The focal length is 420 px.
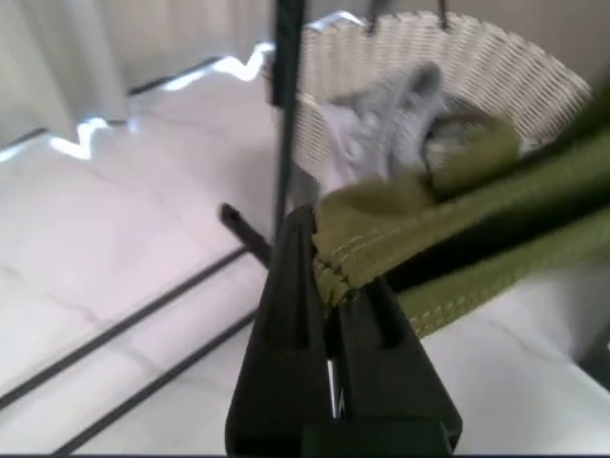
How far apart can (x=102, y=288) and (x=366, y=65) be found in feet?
2.28

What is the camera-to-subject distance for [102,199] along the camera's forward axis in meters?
0.99

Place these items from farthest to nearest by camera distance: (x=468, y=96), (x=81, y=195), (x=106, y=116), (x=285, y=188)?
1. (x=106, y=116)
2. (x=81, y=195)
3. (x=468, y=96)
4. (x=285, y=188)

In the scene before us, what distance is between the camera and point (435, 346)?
2.787 ft

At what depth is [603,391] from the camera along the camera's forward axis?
828 mm

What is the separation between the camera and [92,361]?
75.4 cm

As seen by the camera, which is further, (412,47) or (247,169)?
(247,169)

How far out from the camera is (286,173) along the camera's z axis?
2.187 feet

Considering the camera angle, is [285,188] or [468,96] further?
[468,96]

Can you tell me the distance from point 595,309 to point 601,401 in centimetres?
20.6

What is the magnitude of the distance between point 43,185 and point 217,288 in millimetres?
538

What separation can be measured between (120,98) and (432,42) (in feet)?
2.67

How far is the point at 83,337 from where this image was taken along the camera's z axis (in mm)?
780

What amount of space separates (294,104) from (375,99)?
0.14 m

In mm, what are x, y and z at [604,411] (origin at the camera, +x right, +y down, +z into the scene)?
(566, 346, 807)

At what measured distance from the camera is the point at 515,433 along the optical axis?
0.77 meters

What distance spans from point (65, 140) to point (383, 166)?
959mm

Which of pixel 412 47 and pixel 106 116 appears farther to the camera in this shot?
pixel 106 116

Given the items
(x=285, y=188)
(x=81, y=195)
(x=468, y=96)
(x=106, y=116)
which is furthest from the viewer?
(x=106, y=116)

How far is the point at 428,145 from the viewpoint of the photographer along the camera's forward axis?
1.681ft

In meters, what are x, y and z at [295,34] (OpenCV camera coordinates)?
(-0.011, -0.231, 0.490)

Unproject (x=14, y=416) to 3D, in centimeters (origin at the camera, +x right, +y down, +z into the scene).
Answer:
(-50.5, 32.7, 68.3)

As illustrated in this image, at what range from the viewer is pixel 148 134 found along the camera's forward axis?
1.15m
